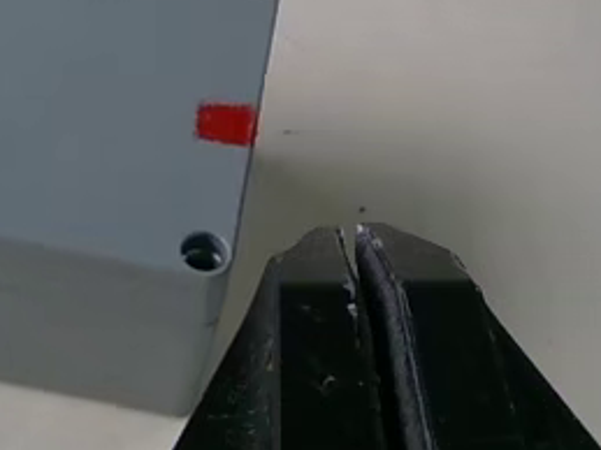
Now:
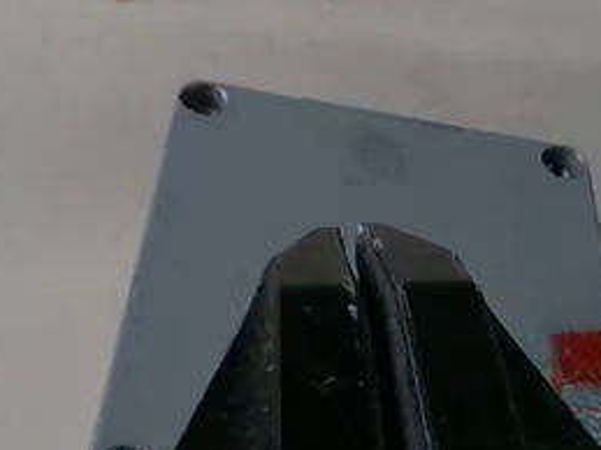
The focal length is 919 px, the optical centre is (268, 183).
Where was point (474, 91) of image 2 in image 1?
out of view
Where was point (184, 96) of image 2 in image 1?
out of view
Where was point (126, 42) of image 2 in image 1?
out of view
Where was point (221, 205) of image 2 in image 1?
out of view
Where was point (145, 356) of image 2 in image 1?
out of view
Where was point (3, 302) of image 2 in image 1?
out of view
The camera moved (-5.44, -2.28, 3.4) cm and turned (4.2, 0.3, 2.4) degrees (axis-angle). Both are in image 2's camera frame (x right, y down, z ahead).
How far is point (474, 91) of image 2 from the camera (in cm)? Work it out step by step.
Same point in image 1: out of view, so can't triangulate
Depth ≈ 24.9 cm
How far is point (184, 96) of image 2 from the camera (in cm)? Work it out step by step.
Same point in image 1: out of view, so can't triangulate
Depth ≈ 15.5 cm
